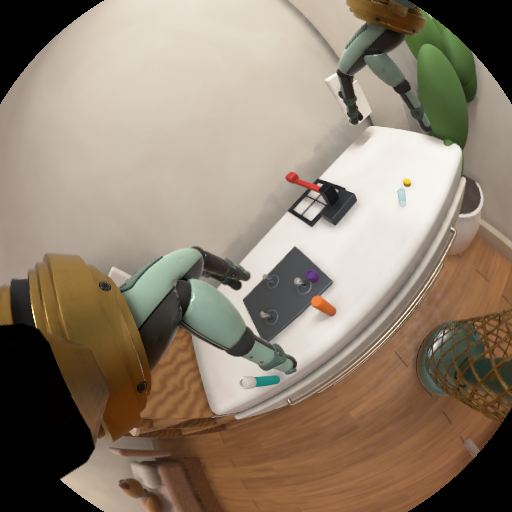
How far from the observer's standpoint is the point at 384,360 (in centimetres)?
73.4

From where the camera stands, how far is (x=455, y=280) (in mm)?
594

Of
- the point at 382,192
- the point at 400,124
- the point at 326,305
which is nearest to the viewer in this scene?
the point at 326,305

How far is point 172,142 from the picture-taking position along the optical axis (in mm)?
421

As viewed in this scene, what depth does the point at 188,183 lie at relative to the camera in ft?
1.680

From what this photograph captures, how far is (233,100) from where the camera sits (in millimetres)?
409

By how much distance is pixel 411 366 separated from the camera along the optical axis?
1.965 ft

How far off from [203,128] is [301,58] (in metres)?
0.485

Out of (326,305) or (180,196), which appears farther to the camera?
(180,196)

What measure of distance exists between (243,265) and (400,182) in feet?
1.799

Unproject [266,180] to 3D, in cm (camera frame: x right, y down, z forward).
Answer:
(3.8, -27.3, 60.9)

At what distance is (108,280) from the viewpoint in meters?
0.044

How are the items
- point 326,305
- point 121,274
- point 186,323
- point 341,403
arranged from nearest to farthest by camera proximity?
1. point 186,323
2. point 326,305
3. point 121,274
4. point 341,403

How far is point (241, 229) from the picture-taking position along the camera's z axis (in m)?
0.680

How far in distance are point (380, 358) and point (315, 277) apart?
90.8 cm

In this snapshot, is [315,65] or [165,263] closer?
[165,263]

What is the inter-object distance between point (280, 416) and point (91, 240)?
1.515 m

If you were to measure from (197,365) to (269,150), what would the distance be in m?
0.783

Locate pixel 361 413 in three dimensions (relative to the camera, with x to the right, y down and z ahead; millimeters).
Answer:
(625, 933, 634)

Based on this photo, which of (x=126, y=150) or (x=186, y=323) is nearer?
(x=186, y=323)

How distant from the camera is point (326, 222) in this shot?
17.90 inches

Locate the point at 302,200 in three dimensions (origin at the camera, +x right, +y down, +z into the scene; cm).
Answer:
(15.3, -18.3, 55.9)

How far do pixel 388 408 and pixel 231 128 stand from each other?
1.521 m
